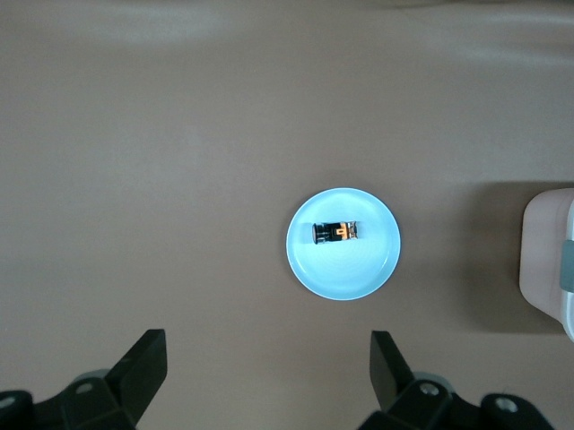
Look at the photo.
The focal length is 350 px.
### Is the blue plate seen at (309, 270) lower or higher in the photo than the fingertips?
higher

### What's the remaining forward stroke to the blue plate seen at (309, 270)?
42.0cm

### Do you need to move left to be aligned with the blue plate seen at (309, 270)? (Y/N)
N

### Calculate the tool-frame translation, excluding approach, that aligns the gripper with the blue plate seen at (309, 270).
right by 4.3cm / down by 6.1cm

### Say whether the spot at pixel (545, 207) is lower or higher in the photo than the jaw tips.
higher

